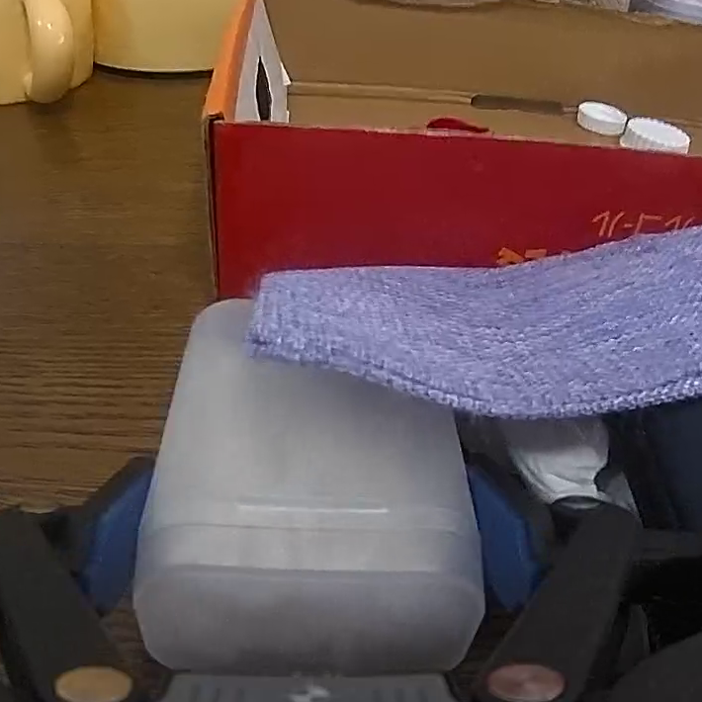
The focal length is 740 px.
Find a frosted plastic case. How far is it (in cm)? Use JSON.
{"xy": [308, 500], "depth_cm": 11.7}
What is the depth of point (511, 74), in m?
0.42
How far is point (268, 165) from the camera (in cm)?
20.5
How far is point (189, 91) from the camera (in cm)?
42.3
